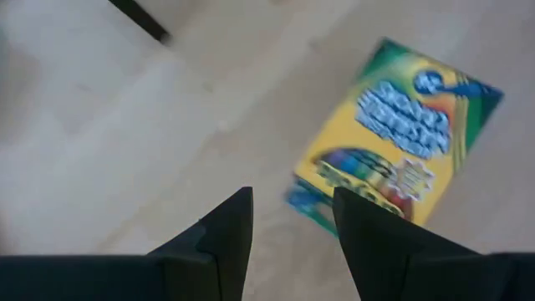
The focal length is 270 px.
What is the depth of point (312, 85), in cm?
19.1
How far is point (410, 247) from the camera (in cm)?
6.1
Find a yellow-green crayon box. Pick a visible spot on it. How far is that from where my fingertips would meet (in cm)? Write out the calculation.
Where the fingertips would meet: pixel (294, 200), depth ≈ 11.0 cm
Yellow-green crayon box: pixel (390, 145), depth ≈ 14.6 cm
Forward = object depth − fingertip depth = 14.6 − 11.0 = 3.6 cm
Right of the fingertips ≈ 5.5 cm
Down from the fingertips ≈ -2.3 cm
Distance = √(forward² + right² + down²) = √(3.6² + 5.5² + (-2.3)²) = 7.0 cm
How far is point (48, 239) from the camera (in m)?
0.208
